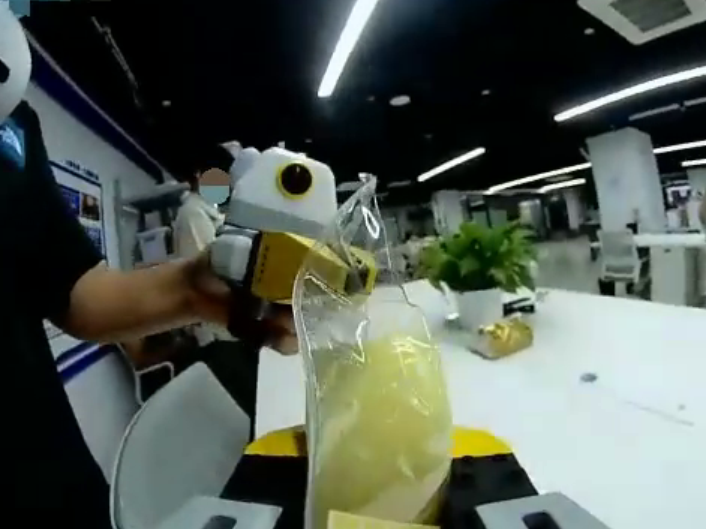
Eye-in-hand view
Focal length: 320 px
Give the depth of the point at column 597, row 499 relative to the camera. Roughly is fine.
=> 20 cm
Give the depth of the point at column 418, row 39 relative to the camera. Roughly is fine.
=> 250 cm
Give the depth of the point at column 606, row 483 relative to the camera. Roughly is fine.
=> 21 cm
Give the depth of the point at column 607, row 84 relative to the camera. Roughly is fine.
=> 263 cm
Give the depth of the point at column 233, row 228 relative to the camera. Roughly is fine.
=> 20 cm
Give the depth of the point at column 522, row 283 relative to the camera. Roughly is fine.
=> 84 cm
